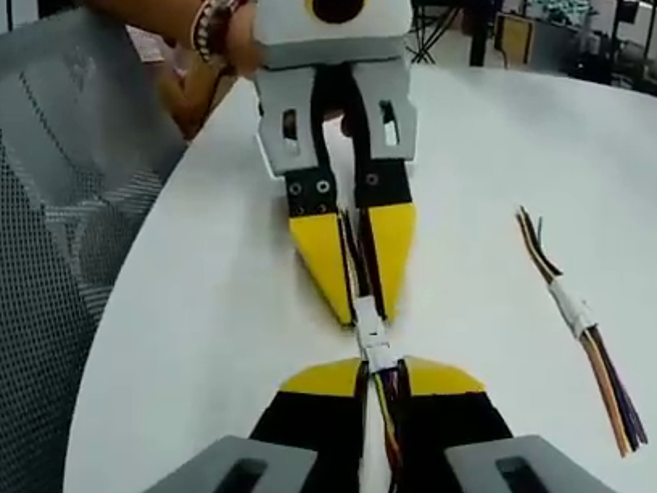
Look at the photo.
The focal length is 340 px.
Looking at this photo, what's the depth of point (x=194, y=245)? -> 19.7 centimeters
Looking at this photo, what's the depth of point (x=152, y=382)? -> 13.0 centimeters
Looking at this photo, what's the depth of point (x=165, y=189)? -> 24.6 centimeters
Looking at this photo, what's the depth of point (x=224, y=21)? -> 18.7 centimeters
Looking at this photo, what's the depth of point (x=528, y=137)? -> 29.0 centimeters
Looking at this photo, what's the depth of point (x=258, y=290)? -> 16.9 centimeters
